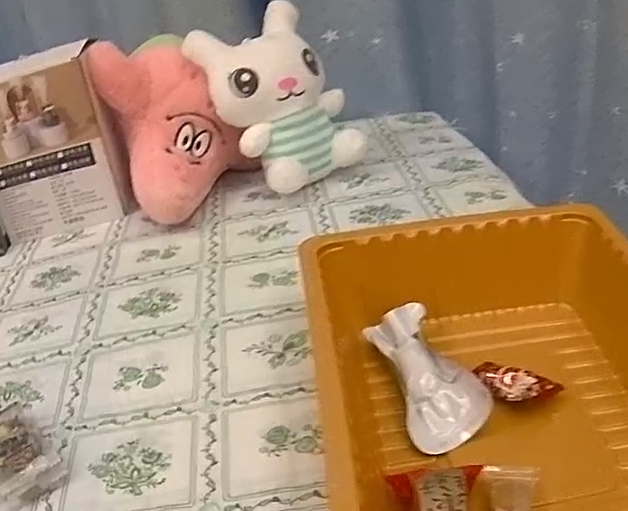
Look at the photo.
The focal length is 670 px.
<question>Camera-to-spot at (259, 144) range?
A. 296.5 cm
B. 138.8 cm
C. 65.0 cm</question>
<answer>C. 65.0 cm</answer>
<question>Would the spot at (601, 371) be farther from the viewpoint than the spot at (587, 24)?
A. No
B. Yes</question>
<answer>A. No</answer>
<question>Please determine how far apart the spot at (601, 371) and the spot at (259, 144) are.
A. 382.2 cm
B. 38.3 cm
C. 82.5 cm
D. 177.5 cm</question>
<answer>B. 38.3 cm</answer>
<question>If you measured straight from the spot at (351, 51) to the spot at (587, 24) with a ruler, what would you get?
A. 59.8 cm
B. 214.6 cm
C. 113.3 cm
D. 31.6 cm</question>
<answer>D. 31.6 cm</answer>
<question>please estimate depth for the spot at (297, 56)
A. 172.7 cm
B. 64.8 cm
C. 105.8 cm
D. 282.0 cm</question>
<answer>B. 64.8 cm</answer>
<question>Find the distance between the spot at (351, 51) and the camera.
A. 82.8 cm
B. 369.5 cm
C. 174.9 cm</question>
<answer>A. 82.8 cm</answer>
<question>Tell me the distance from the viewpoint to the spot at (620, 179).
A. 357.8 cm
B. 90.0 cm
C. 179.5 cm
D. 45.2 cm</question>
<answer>B. 90.0 cm</answer>
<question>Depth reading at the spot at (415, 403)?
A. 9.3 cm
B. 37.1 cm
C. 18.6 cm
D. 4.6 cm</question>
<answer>B. 37.1 cm</answer>
